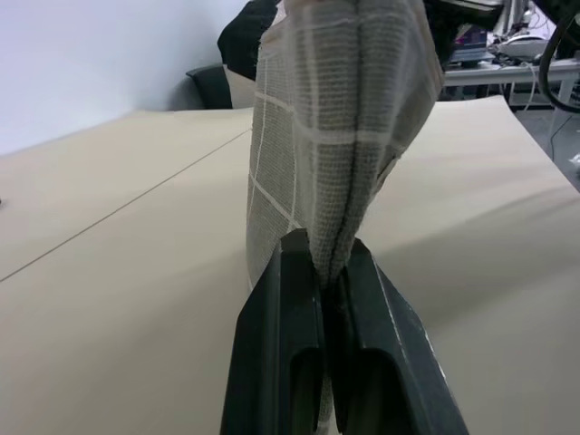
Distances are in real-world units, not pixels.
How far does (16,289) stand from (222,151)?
0.279 m

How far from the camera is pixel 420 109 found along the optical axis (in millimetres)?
71

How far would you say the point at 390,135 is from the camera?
0.066 m

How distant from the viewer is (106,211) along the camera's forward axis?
34.4 centimetres

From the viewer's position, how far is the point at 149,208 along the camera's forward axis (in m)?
0.337

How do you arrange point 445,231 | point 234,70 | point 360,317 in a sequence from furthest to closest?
point 234,70
point 445,231
point 360,317

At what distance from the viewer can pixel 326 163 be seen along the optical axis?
0.210ft

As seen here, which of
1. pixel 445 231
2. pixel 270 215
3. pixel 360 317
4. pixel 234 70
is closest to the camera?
pixel 360 317

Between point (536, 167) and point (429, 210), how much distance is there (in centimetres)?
14.0

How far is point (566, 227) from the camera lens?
237 millimetres

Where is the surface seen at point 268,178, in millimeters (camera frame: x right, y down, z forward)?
(-9, -17, 146)

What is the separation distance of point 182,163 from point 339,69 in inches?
15.99

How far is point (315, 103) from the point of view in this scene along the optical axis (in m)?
0.064

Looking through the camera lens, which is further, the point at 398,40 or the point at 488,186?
the point at 488,186

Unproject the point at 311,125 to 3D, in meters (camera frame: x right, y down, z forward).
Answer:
(0.004, -0.017, 0.065)

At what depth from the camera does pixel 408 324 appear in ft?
0.202

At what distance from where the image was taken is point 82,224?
323 mm

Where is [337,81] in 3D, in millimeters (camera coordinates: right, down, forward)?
(8, -24, 62)

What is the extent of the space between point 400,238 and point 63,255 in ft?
0.843

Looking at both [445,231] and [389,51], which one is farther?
[445,231]

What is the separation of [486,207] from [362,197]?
246 mm

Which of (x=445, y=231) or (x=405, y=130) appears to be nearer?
(x=405, y=130)

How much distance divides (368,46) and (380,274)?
41mm
